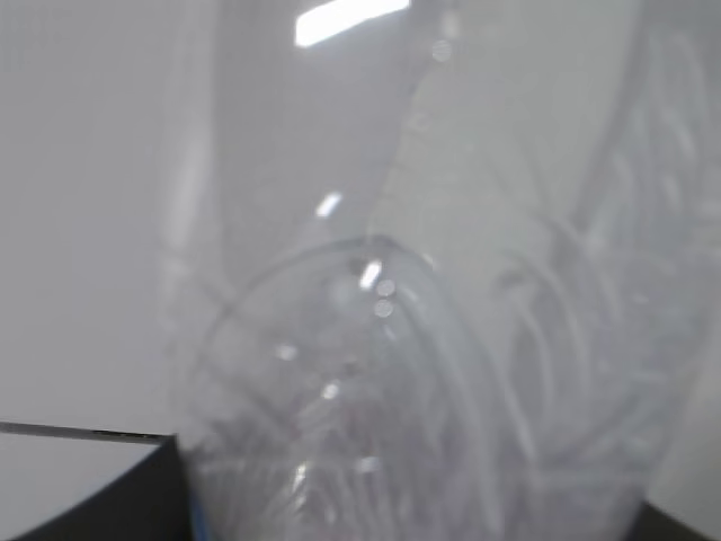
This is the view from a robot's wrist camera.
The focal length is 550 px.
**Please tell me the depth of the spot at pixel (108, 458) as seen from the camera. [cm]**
35

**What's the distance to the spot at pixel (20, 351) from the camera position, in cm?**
34

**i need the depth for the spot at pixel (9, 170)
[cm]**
32

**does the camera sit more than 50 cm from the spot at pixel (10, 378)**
Nope

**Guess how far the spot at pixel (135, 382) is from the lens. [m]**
0.34

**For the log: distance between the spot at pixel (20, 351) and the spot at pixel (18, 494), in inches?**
4

